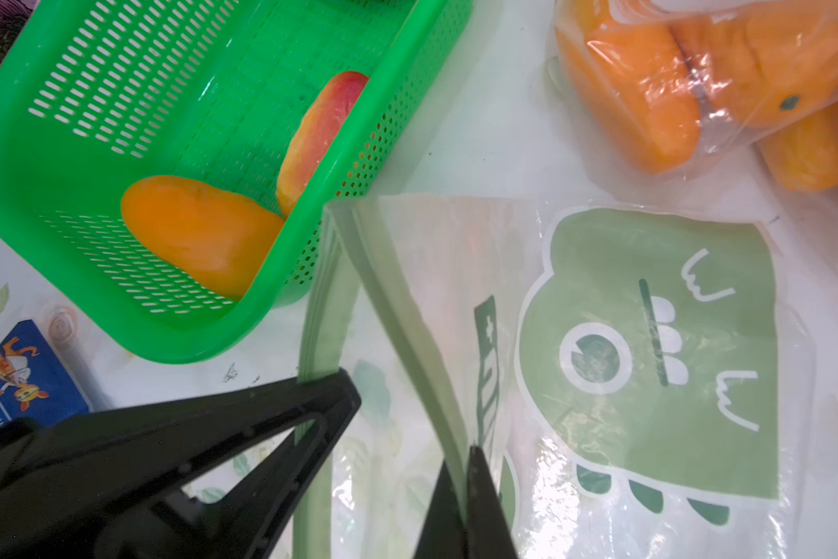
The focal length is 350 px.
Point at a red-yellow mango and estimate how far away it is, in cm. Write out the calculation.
Position in the image: (320, 132)
Edges: (277, 198), (353, 71)
Apparent size = √((353 − 277)² + (198 − 71)²) = 148 px
Actual size ≈ 10.3 cm
Distance = focal length × actual size ÷ apparent size = 350 × 10.3 ÷ 148 = 24.4 cm
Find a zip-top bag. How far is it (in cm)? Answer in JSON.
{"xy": [646, 347], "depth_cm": 22.9}
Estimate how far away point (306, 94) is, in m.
0.301
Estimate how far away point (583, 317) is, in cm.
23.7
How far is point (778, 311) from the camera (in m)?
0.228
